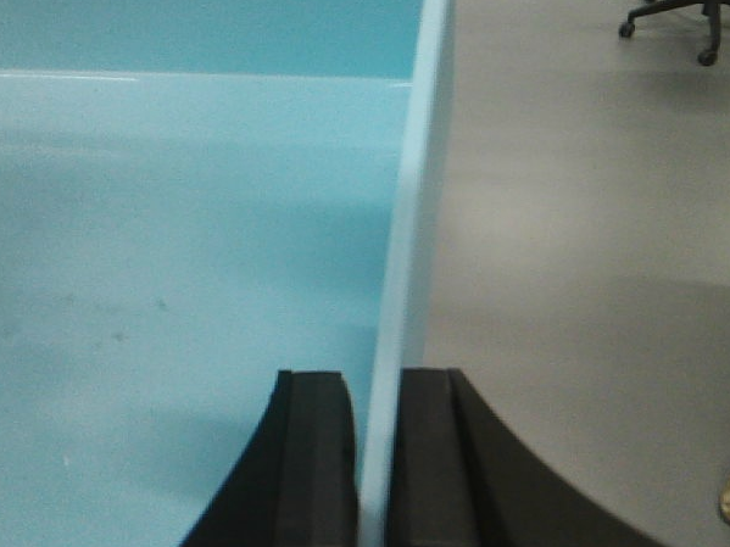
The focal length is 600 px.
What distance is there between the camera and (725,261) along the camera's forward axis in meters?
1.60

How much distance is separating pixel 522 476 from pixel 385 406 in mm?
30

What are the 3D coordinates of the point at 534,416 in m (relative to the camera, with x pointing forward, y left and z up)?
(1.382, -0.382, -0.321)

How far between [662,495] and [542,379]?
1.096 ft

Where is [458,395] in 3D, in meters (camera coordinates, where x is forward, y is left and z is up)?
(0.107, -0.016, -0.021)

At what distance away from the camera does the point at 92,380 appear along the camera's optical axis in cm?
22.2

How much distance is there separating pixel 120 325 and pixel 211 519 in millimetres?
158

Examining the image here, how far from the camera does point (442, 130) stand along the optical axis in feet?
0.58

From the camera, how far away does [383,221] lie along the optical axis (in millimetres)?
217

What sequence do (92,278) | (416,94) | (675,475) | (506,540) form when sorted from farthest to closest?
(675,475)
(92,278)
(416,94)
(506,540)

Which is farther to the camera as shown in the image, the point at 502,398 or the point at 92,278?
the point at 502,398

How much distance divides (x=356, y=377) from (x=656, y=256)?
136.9 centimetres

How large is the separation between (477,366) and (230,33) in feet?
4.33

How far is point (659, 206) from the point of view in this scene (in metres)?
1.46

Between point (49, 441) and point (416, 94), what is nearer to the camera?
point (416, 94)

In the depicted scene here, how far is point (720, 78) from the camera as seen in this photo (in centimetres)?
178.7

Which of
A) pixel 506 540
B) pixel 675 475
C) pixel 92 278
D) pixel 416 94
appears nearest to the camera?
pixel 506 540

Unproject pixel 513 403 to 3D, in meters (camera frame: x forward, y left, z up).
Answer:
(1.402, -0.341, -0.299)

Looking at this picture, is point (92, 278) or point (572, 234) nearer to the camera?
point (92, 278)

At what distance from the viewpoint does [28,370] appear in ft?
0.73

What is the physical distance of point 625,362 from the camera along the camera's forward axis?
1390 millimetres

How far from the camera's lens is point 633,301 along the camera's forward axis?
1.38 metres
